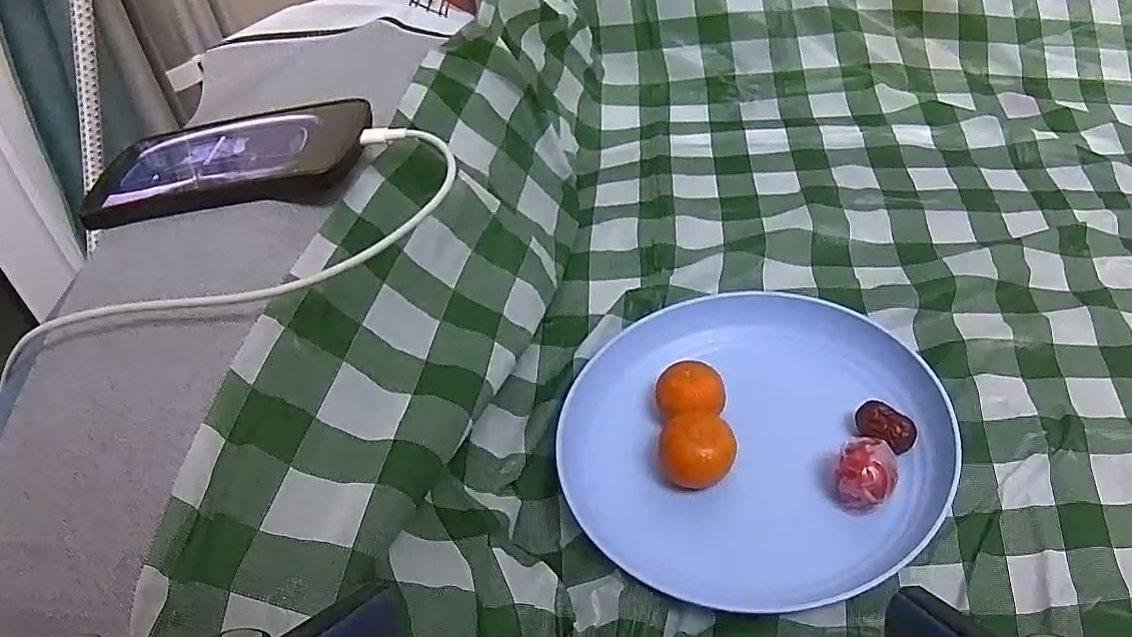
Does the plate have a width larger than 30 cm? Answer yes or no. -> No.
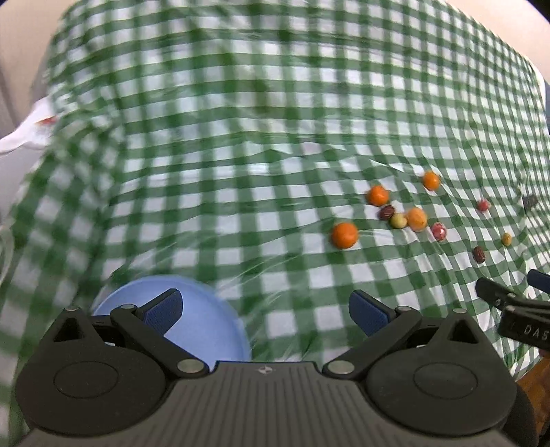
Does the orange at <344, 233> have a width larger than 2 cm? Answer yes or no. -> Yes.
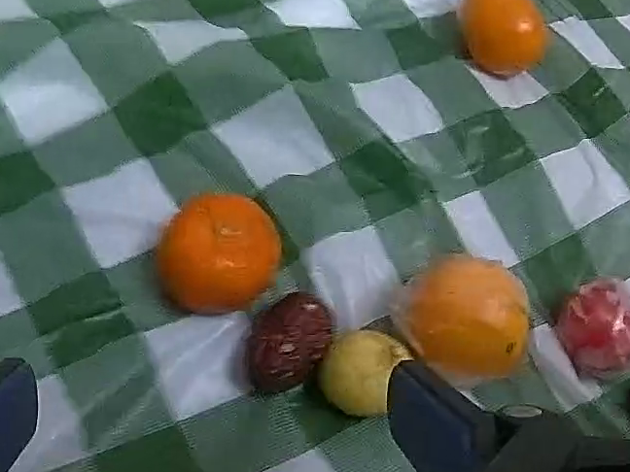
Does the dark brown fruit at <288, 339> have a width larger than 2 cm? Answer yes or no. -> Yes.
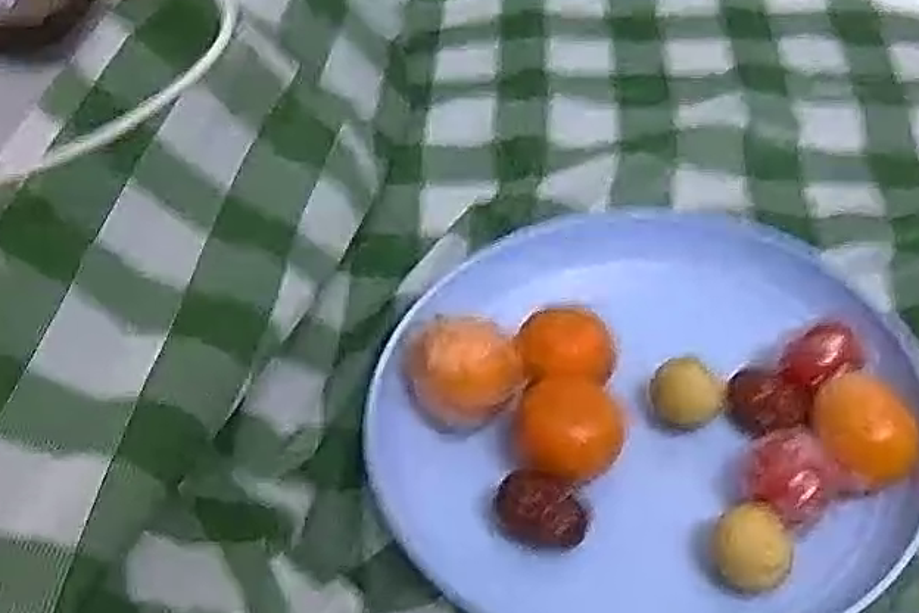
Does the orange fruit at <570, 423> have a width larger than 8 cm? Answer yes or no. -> No.
